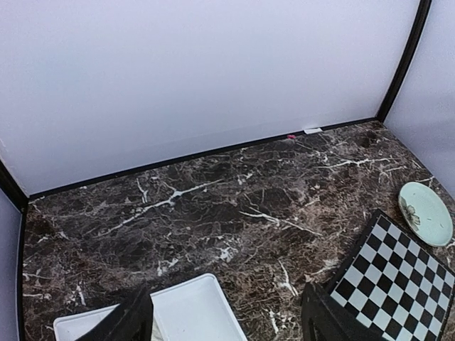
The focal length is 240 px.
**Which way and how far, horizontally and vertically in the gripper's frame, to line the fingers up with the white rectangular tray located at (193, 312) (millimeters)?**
Left: 46 mm, down: 245 mm

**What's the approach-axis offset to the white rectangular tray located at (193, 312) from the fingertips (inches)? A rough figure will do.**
6 in

